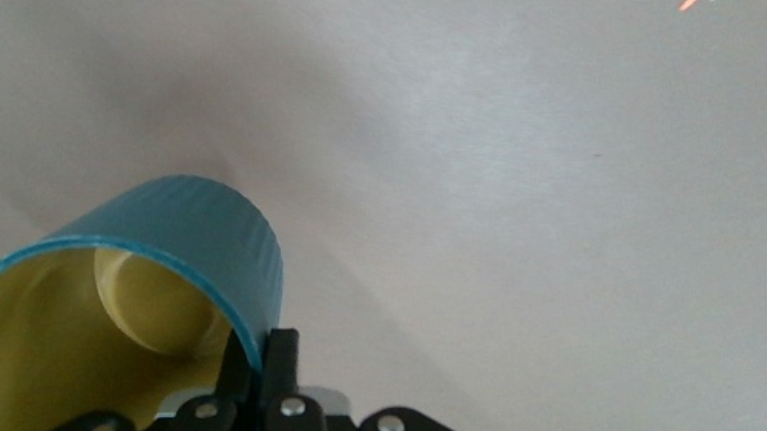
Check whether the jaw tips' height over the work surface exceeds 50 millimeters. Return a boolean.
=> True.
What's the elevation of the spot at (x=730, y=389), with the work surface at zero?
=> 0 millimeters.
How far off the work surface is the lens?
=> 266 millimeters.
